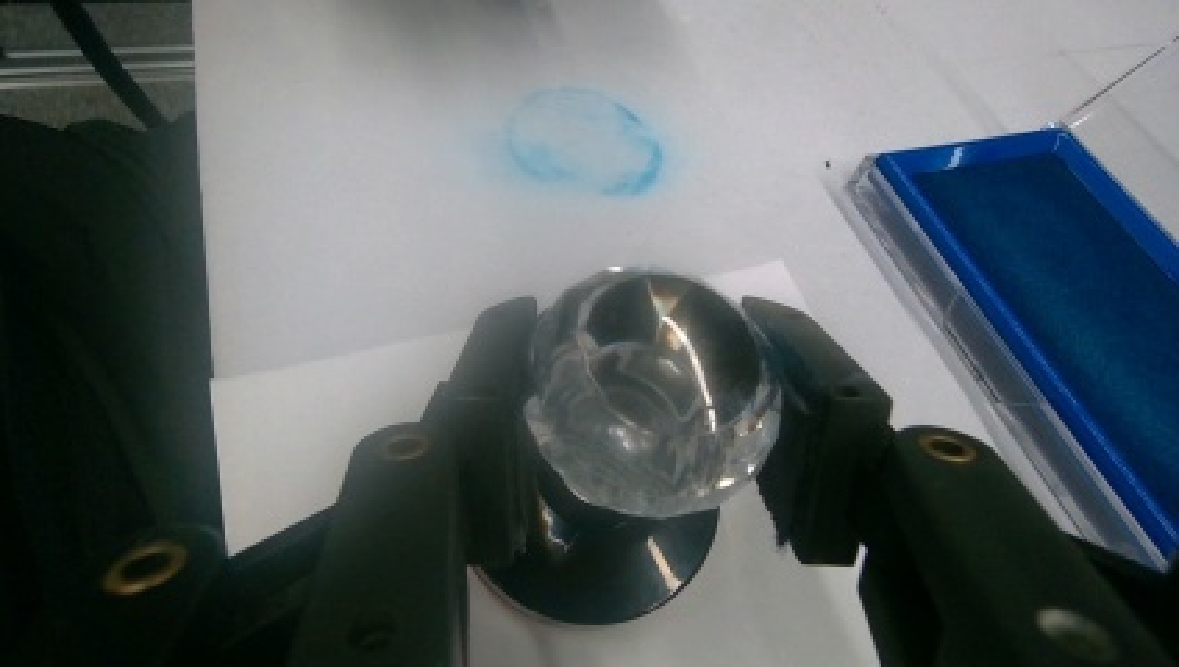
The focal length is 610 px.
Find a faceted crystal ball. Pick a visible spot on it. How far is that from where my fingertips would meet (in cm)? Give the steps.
Where the fingertips would meet: at (636, 368), depth ≈ 11.2 cm
Faceted crystal ball: at (652, 409), depth ≈ 8.1 cm
Ahead = object depth − fingertip depth = 8.1 − 11.2 = -3.1 cm
Right of the fingertips ≈ 0.0 cm
Down from the fingertips ≈ 0.4 cm
Distance = √(ahead² + right² + down²) = √((-3.1)² + 0.0² + 0.4²) = 3.1 cm
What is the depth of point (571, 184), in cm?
17.7
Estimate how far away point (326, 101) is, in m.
0.176
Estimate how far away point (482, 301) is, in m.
0.152
